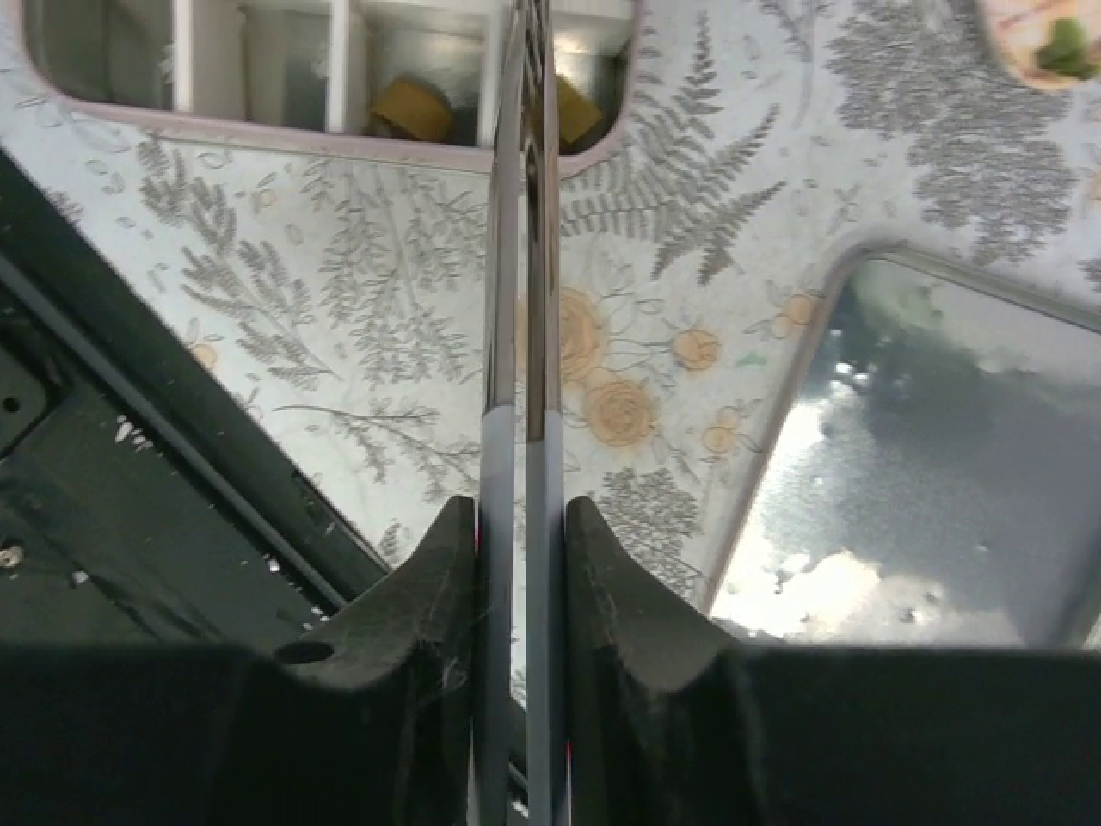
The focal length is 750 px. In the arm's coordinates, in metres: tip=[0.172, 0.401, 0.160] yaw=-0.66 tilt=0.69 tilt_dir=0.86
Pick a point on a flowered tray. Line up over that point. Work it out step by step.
Flowered tray: pixel (1064, 42)
Spot straight below the gripper: (513, 395)
Offset right in the picture ~ 0.207 m
Offset up in the picture ~ 0.131 m
Picture right, in the arm's axes = (cos(yaw), sin(yaw)) = (cos(-0.66), sin(-0.66)) = (0.790, -0.613)
Picture up, in the arm's axes = (-sin(yaw), cos(yaw)) = (0.613, 0.790)
Move = offset right * picture right + offset up * picture up = 0.207 * (0.790, -0.613) + 0.131 * (0.613, 0.790) = (0.244, -0.023) m
New position = tip + move = (0.172, 0.401) + (0.244, -0.023) = (0.416, 0.378) m
Length of the move = sqrt(0.244**2 + (-0.023)**2) = 0.245 m
Lined up before the move (within 0.02 m)? 0.245 >= 0.02, so no
